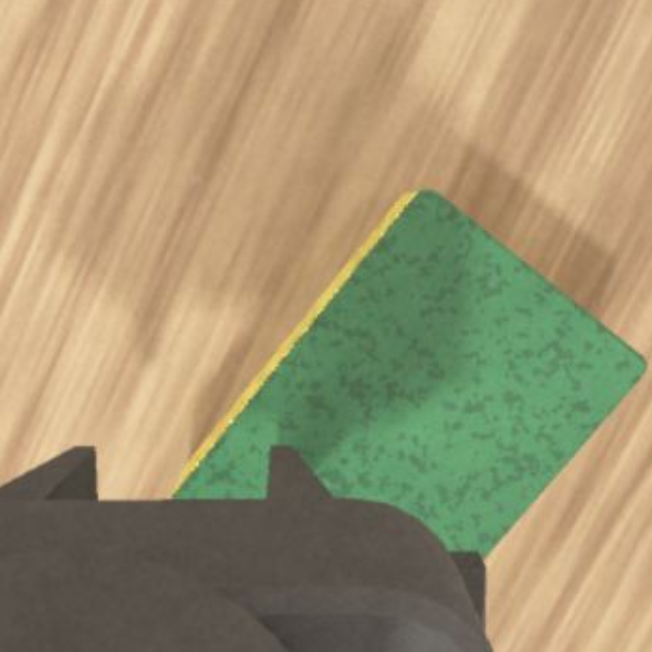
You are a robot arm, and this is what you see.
Q: Is the sponge at column 428, row 382 at less than 37 centimeters from the camera?
A: Yes
Q: How far away does the point at column 350, row 129 sit from the point where this was shot? Round it.
A: Approx. 20 centimeters
Q: What's the distance from my viewpoint to the point at column 25, row 135? Round it.
A: Approx. 20 centimeters
Q: Would you say the point at column 426, row 67 sits under 30 centimeters away from the camera?
A: Yes
Q: Tell me how far into the scene the point at column 613, row 473 sits, measured from the camera. Round it.
A: Approx. 21 centimeters
